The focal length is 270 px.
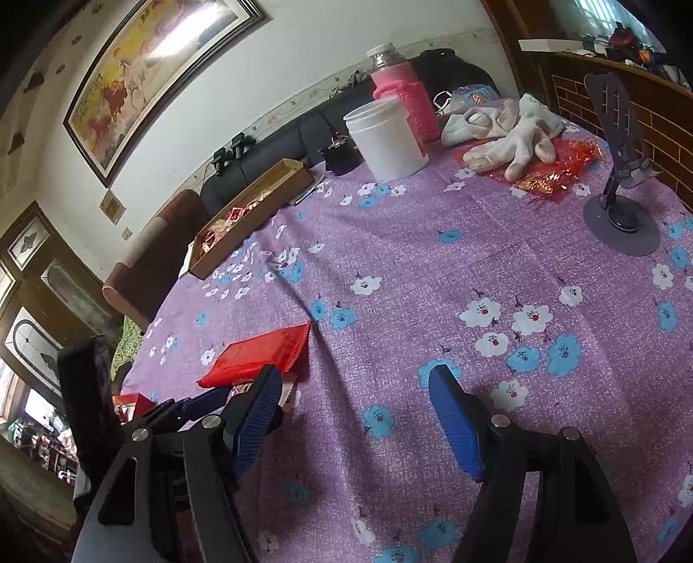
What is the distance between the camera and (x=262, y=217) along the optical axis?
0.458 metres

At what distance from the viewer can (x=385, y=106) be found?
0.260 meters

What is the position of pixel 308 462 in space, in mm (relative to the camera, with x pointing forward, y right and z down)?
(150, -30, 108)

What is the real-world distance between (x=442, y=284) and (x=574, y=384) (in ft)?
0.390

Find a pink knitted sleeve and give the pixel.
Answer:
(407, 104)

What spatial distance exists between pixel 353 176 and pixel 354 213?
125 millimetres

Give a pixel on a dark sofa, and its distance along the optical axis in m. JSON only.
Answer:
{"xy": [277, 138], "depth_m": 1.240}

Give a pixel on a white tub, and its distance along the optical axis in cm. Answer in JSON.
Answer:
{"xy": [385, 138], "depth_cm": 28.7}

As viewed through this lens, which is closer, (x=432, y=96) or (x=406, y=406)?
(x=406, y=406)

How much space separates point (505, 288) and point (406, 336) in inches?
3.03

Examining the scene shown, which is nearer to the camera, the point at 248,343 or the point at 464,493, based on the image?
the point at 464,493

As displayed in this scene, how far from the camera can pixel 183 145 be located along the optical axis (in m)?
1.342

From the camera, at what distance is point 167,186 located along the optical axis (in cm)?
155.4

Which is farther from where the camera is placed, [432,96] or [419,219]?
[432,96]

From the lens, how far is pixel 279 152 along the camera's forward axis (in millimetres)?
1245

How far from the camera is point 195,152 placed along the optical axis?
1.395 meters

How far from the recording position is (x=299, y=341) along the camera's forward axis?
206mm

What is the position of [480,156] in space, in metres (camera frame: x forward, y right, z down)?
(0.250, 0.145, -0.163)

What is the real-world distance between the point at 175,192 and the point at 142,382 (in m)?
1.872

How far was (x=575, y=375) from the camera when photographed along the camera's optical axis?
0.104 meters

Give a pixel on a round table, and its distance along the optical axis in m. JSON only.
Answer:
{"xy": [433, 268], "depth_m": 0.205}
